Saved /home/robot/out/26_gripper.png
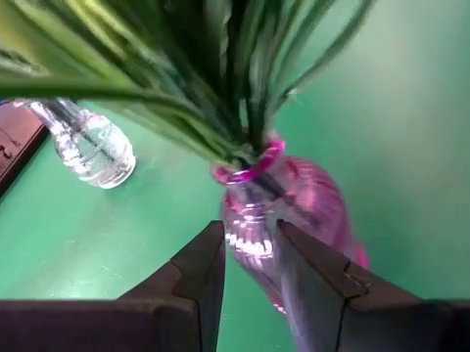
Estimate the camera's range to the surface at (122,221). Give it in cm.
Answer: about 33.2 cm
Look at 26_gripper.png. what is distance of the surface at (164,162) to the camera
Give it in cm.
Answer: about 36.9 cm
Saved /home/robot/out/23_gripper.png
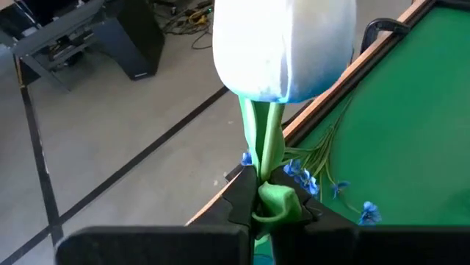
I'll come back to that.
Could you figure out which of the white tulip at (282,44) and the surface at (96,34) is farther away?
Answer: the surface at (96,34)
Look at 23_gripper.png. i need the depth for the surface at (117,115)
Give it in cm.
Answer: about 196.9 cm
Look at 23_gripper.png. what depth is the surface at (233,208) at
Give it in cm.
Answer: about 6.7 cm
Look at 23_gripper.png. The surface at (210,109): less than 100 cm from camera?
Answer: no
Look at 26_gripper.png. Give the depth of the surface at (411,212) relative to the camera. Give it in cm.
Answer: about 21.5 cm
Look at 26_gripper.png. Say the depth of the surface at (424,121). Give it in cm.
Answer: about 25.9 cm
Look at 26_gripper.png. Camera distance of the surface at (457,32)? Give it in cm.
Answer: about 31.1 cm
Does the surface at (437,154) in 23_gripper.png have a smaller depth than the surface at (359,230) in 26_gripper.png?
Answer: no
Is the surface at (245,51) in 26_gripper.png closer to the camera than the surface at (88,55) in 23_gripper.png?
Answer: yes
